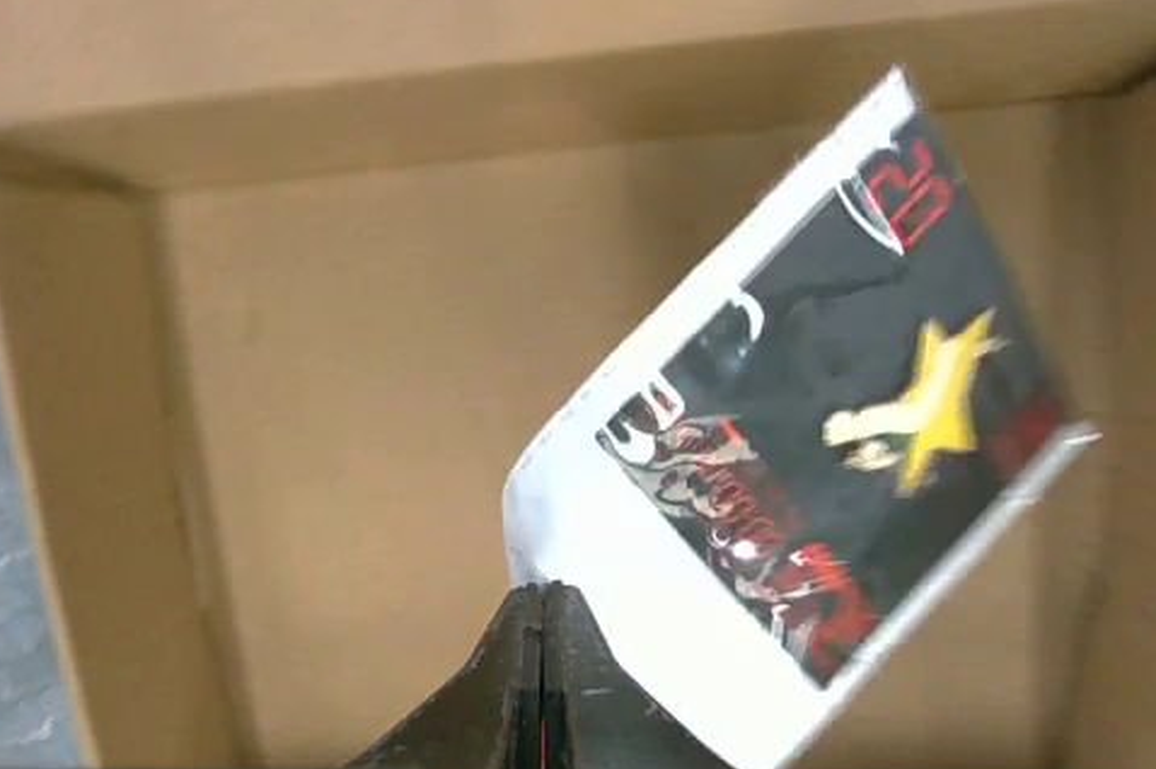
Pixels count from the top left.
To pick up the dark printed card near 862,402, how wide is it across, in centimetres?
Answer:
About 7.9 cm across.
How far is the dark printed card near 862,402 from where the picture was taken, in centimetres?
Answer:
I'd say 17.4 cm.
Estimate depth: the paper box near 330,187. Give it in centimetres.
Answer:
Its depth is about 25.0 cm.
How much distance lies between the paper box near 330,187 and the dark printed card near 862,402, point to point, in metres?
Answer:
roughly 0.153 m
